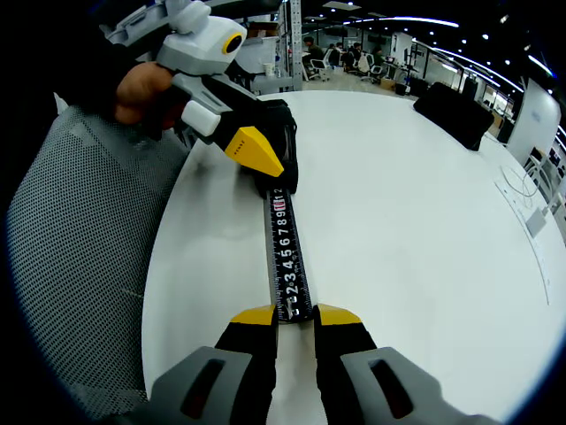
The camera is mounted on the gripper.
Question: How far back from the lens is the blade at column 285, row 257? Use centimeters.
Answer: 13.7 cm

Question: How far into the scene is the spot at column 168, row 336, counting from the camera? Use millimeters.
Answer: 107 mm

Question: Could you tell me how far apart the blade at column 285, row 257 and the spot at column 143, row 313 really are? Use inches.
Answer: 5.7 in

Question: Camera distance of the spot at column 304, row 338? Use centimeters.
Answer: 11.0 cm

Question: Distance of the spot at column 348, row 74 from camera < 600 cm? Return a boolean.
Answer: true

